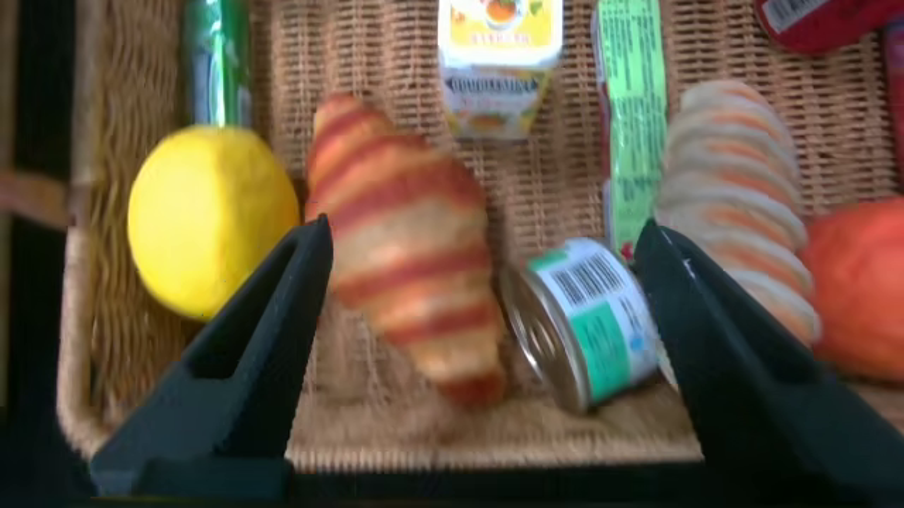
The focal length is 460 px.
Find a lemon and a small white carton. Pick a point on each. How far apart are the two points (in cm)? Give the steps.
Lemon: pixel (209, 213), depth: about 17.0 cm
Small white carton: pixel (503, 57), depth: about 14.9 cm
Difference across the image: about 11.7 cm
Depth difference = 17.0 - 14.9 = 2.1 cm
Distance = sqrt(difference across the image^2 + depth difference^2) = sqrt(11.7^2 + 2.1^2) = 11.9 cm
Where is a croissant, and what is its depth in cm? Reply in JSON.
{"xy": [410, 242], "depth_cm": 18.3}
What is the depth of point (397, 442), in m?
0.18
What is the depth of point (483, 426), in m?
0.18
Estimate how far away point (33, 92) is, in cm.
24.8
